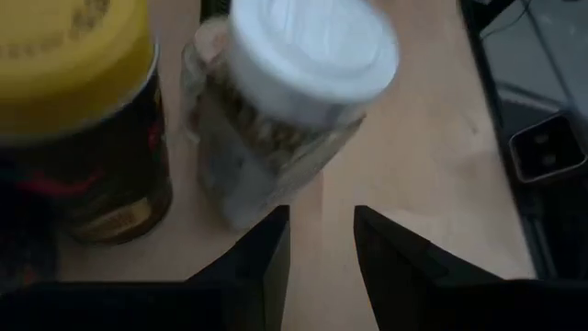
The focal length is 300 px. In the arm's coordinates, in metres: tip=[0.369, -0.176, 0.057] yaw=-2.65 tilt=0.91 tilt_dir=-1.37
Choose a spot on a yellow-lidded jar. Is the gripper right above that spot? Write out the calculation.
Yellow-lidded jar: pixel (78, 119)
Where the gripper would land: (277, 254)
Error right in the picture: about -0.071 m
Error up in the picture: about -0.001 m
Picture right, in the arm's axes = (cos(yaw), sin(yaw)) = (cos(-2.65), sin(-2.65)) = (-0.882, -0.472)
Picture up, in the arm's axes = (-sin(yaw), cos(yaw)) = (0.472, -0.882)
Move = error right * picture right + error up * picture up = -0.071 * (-0.882, -0.472) + (-0.001) * (0.472, -0.882) = (0.062, 0.034) m
Goal = tip + move = (0.369, -0.176) + (0.062, 0.034) = (0.431, -0.142) m
Length of the move = sqrt(0.062^2 + 0.034^2) = 0.071 m
Lined up (within 0.02 m)? 0.071 >= 0.02, so no
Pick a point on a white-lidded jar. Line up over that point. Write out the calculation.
White-lidded jar: pixel (285, 109)
Where the gripper would land: (277, 254)
Error right in the picture: about -0.030 m, after correcting for the viewing angle (in raw pixels, the point is right of the landing spot)
Error up in the picture: about 0.009 m
Picture right, in the arm's axes = (cos(yaw), sin(yaw)) = (cos(-2.65), sin(-2.65)) = (-0.882, -0.472)
Picture up, in the arm's axes = (-sin(yaw), cos(yaw)) = (0.472, -0.882)
Move = error right * picture right + error up * picture up = -0.030 * (-0.882, -0.472) + 0.009 * (0.472, -0.882) = (0.031, 0.006) m
Goal = tip + move = (0.369, -0.176) + (0.031, 0.006) = (0.400, -0.170) m
Length of the move = sqrt(0.031^2 + 0.006^2) = 0.032 m
Lined up before moving (within 0.02 m)? 0.032 >= 0.02, so no
